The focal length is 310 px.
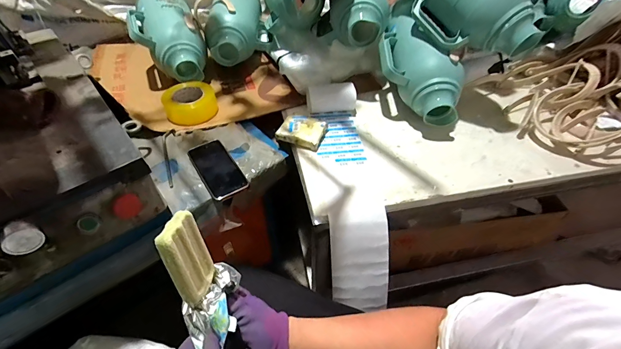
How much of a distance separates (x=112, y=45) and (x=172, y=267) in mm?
1038

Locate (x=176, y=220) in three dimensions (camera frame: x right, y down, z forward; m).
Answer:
(-0.129, 0.044, 0.299)

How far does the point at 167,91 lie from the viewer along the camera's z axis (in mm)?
778

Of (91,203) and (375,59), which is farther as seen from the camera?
(375,59)

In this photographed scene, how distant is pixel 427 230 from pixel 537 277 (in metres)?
0.382

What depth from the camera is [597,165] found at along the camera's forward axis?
680mm

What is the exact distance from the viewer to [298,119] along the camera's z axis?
0.737m

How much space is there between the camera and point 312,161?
2.238 ft

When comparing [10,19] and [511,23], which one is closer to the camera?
[511,23]

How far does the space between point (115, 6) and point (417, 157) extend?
1.056 metres

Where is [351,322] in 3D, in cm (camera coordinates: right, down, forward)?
(5.5, 19.7, 41.4)

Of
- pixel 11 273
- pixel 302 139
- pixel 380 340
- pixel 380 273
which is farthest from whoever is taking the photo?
pixel 302 139

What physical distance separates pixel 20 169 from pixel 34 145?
0.055 meters

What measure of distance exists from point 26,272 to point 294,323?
0.413 meters

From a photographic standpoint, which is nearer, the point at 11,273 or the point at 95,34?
the point at 11,273

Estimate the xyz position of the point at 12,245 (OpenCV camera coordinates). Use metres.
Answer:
(-0.390, 0.094, 0.407)

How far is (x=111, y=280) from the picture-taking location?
57.1 cm

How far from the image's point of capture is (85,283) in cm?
54.0

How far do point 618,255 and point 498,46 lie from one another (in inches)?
42.56

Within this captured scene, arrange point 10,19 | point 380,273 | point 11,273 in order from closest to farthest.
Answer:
point 11,273
point 380,273
point 10,19

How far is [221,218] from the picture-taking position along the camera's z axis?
66.1 centimetres

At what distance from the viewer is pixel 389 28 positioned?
0.842 metres

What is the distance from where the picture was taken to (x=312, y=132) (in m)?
0.712
